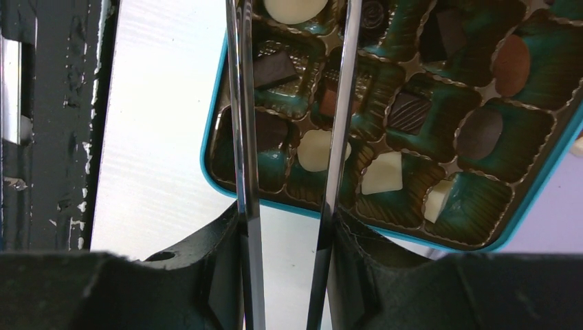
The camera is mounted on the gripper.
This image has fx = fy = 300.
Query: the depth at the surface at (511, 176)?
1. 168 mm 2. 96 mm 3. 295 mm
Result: 1. 168 mm
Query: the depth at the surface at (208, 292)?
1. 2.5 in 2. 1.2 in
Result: 1. 2.5 in
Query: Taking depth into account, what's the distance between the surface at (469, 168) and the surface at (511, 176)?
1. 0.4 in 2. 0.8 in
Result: 2. 0.8 in
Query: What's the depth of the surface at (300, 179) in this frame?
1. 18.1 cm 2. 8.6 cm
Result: 1. 18.1 cm
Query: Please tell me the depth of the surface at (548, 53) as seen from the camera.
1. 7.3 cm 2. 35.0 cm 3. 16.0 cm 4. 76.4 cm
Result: 3. 16.0 cm
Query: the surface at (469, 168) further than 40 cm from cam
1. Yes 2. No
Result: 2. No
